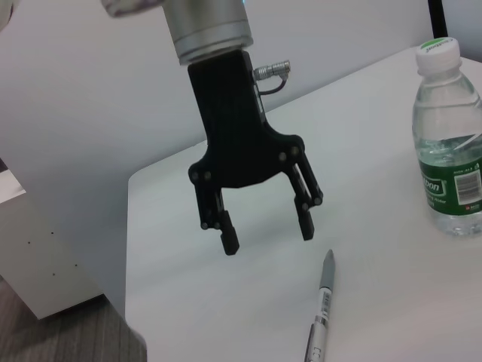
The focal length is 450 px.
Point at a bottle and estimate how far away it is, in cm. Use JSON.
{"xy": [449, 139], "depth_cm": 37.3}
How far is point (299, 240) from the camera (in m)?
0.502
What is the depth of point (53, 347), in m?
1.768
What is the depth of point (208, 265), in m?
0.525
